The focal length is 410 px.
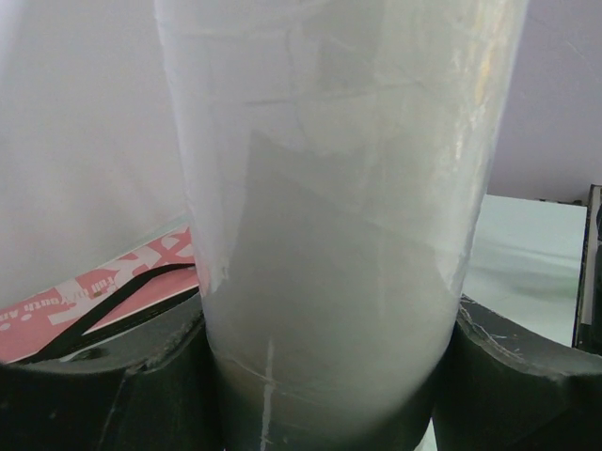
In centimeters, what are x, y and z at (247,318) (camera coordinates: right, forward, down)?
(-1.0, 7.8, 1.8)

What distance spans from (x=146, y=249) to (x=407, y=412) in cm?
68.0

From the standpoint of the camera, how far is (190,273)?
2.070ft

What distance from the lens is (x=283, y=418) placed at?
3.43 inches

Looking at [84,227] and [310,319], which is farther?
[84,227]

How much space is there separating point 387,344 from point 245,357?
0.029 metres

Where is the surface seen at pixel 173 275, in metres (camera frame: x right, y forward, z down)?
(-0.190, 0.631, 0.076)

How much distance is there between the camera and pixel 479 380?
74 millimetres

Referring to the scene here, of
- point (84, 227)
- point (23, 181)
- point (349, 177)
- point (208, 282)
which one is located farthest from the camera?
point (84, 227)

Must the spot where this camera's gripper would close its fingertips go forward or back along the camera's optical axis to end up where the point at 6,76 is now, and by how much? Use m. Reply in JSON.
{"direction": "forward", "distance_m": 0.460}

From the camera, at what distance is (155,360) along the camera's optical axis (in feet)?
0.234

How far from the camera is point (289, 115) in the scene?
2.31 inches

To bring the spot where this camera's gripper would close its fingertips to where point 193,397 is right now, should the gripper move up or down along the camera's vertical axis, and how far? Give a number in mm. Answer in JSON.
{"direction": "down", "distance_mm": 17}

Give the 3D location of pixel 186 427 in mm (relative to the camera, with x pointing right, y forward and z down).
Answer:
(-22, 81, 39)

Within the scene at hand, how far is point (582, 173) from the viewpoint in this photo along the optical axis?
68.4 cm

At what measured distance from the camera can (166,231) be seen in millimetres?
816

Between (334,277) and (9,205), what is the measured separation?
0.714 m

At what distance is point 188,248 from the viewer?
2.274 feet

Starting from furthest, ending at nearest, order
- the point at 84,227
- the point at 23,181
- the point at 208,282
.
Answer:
1. the point at 84,227
2. the point at 23,181
3. the point at 208,282

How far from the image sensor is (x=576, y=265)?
516 mm

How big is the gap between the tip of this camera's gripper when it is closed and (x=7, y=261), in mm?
669

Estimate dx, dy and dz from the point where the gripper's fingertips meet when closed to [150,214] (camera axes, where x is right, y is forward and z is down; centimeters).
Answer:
(-30.6, 68.2, -4.0)

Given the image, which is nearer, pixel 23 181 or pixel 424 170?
pixel 424 170

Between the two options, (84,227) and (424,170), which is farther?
(84,227)

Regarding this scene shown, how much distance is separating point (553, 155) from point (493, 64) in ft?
2.554

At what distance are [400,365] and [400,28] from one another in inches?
2.47
